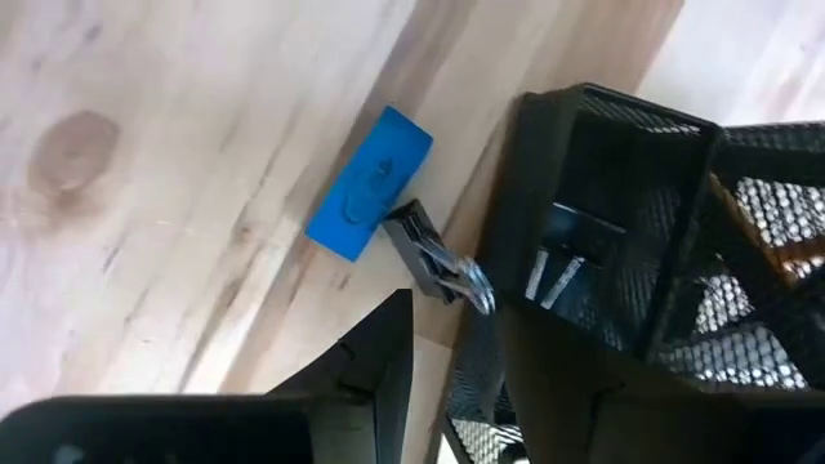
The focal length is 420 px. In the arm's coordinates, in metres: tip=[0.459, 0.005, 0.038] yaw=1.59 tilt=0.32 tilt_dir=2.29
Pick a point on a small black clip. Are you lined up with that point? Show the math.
Small black clip: pixel (436, 258)
Spot straight below the gripper: (426, 274)
Error right in the image ≈ 0.002 m
Error up in the image ≈ 0.006 m
Image right, in the arm's axes = (cos(yaw), sin(yaw)) = (cos(1.59), sin(1.59)) = (-0.019, 1.000)
Image up, in the arm's axes = (-sin(yaw), cos(yaw)) = (-1.000, -0.019)
Move = error right × image right + error up × image up = 0.002 × (-0.019, 1.000) + 0.006 × (-1.000, -0.019) = (-0.006, 0.002) m
New position = tip + move = (0.459, 0.005) + (-0.006, 0.002) = (0.453, 0.007) m
Length of the move = √((-0.006)² + 0.002²) = 0.006 m
Lined up (within 0.02 m)? 0.006 < 0.02, so yes
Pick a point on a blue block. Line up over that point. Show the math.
Blue block: pixel (370, 183)
Spot straight below the gripper: (426, 274)
Error right in the image ≈ -0.018 m
Error up in the image ≈ 0.030 m
Image right, in the arm's axes = (cos(yaw), sin(yaw)) = (cos(1.59), sin(1.59)) = (-0.019, 1.000)
Image up, in the arm's axes = (-sin(yaw), cos(yaw)) = (-1.000, -0.019)
Move = error right × image right + error up × image up = -0.018 × (-0.019, 1.000) + 0.030 × (-1.000, -0.019) = (-0.030, -0.019) m
New position = tip + move = (0.459, 0.005) + (-0.030, -0.019) = (0.429, -0.014) m
Length of the move = √((-0.030)² + (-0.019)²) = 0.036 m
Lined up before moving (within 0.02 m)? 0.036 ≥ 0.02, so no
